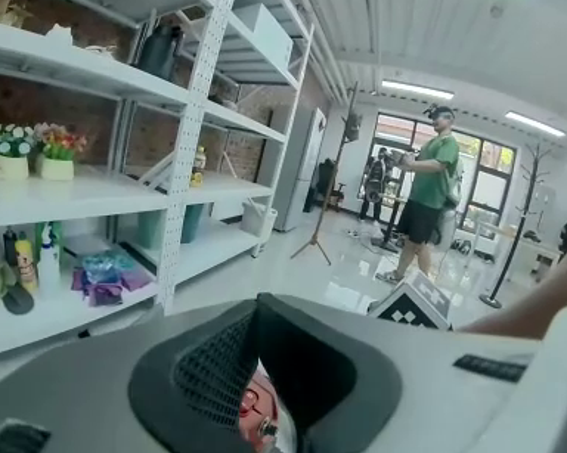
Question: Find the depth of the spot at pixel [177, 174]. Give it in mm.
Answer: 818 mm

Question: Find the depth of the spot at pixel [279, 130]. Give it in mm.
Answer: 2529 mm

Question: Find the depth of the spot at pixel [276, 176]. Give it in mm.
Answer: 1734 mm

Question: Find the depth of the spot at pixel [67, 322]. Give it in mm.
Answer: 550 mm

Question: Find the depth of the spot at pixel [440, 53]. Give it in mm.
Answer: 2307 mm

